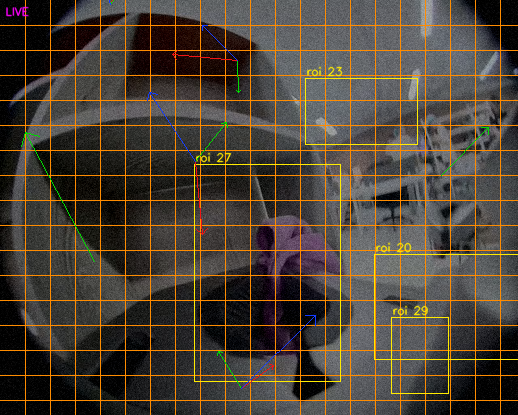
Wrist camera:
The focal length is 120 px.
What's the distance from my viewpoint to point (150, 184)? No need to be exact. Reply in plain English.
About 13 centimetres.
